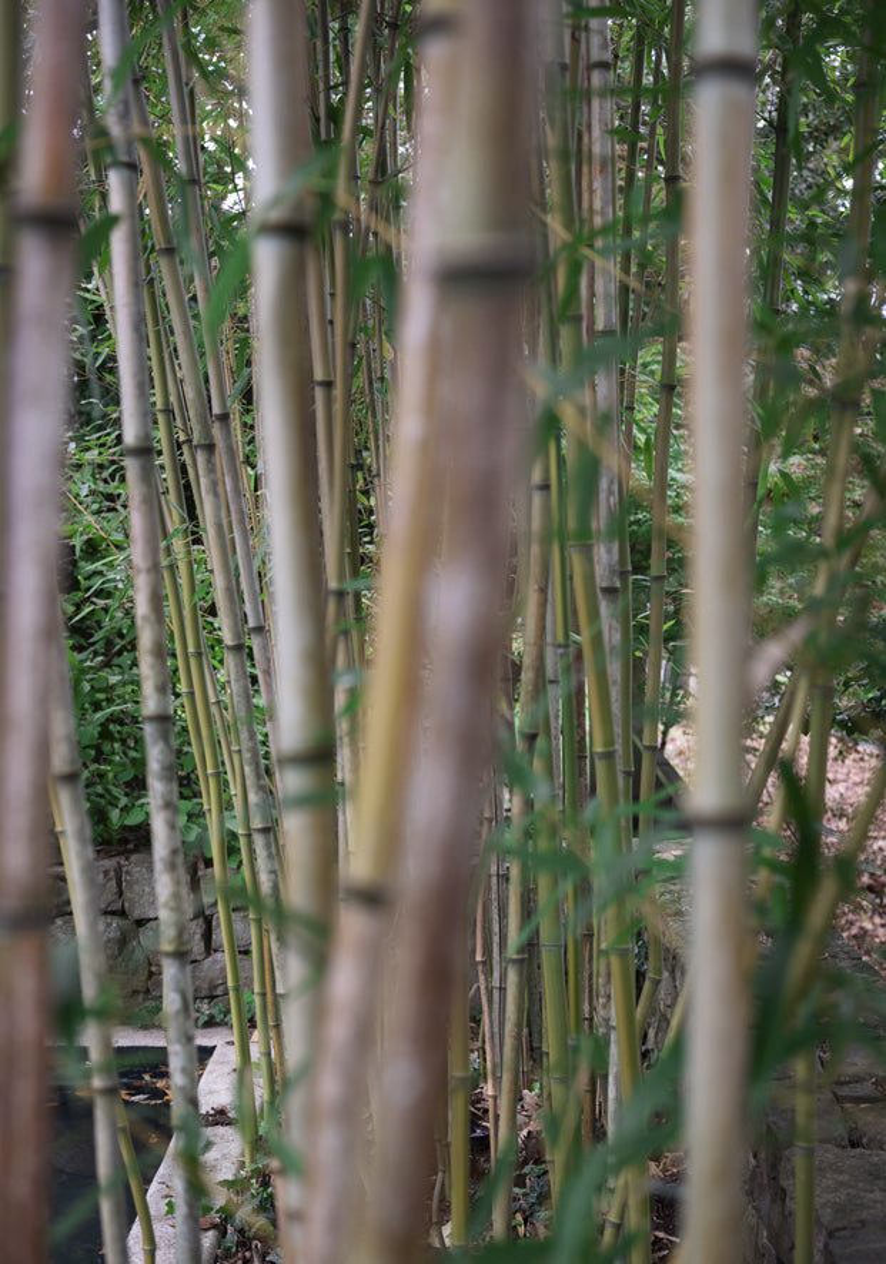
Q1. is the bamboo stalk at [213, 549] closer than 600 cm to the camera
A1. Yep.

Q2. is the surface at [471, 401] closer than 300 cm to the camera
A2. Yep.

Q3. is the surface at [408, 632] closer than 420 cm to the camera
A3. Yep.

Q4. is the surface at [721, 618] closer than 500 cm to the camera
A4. Yep.

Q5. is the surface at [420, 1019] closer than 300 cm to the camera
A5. Yep.

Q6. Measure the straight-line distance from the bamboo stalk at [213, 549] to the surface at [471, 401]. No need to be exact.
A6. Approximately 130 cm.

